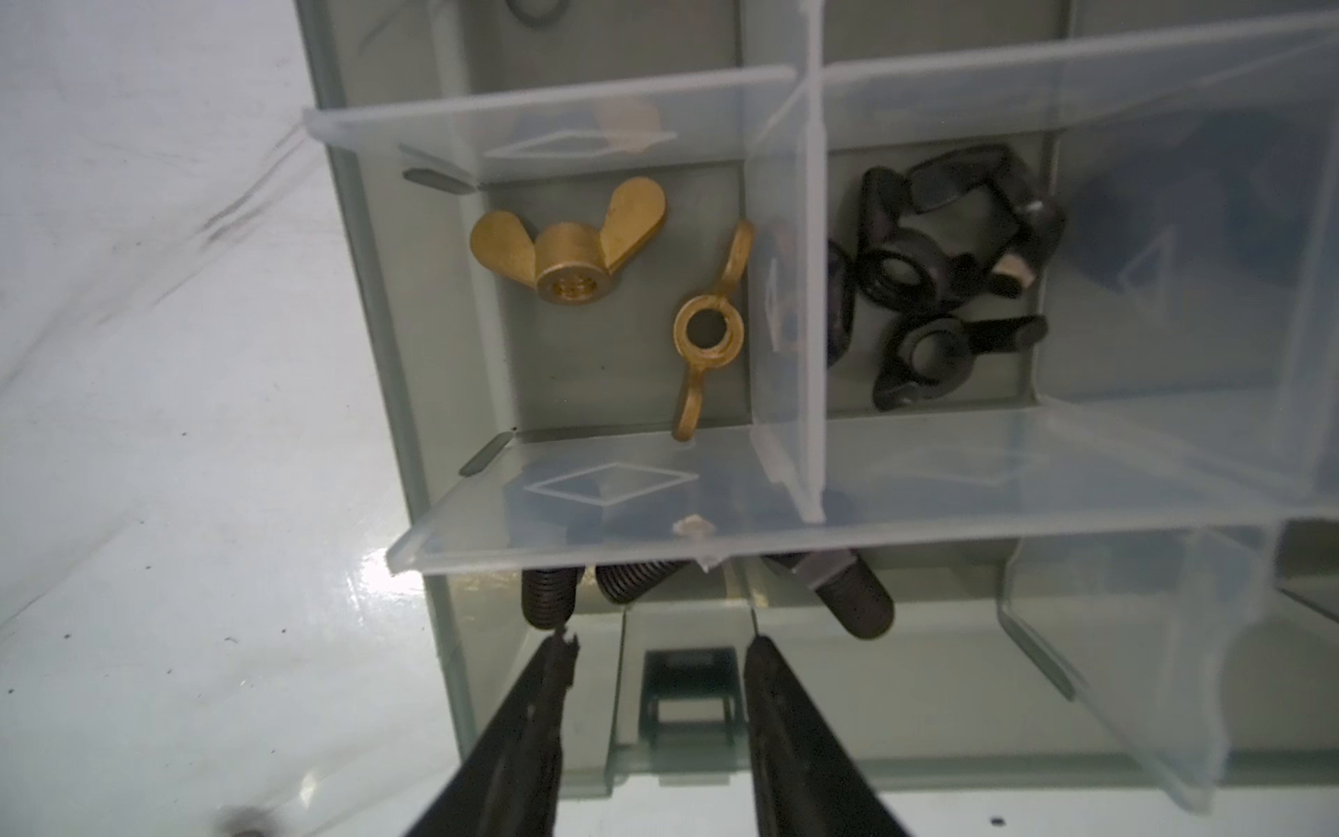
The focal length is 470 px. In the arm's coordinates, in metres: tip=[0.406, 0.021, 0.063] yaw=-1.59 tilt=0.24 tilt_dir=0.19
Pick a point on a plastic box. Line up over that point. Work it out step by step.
Plastic box: at (1169, 344)
Spot straight below the gripper: (653, 570)
Offset right in the picture ≈ 0.095 m
Offset up in the picture ≈ 0.060 m
Picture right, in the arm's axes = (cos(yaw), sin(yaw)) = (cos(-1.59), sin(-1.59)) = (-0.019, -1.000)
Picture up, in the arm's axes = (-sin(yaw), cos(yaw)) = (1.000, -0.019)
Move = offset right × picture right + offset up × picture up = 0.095 × (-0.019, -1.000) + 0.060 × (1.000, -0.019) = (0.058, -0.096) m
New position = tip + move = (0.406, 0.021) + (0.058, -0.096) = (0.464, -0.075) m
Distance to move = √(0.058² + (-0.096)²) = 0.112 m
Lined up before the move (within 0.02 m)? 0.112 ≥ 0.02, so no
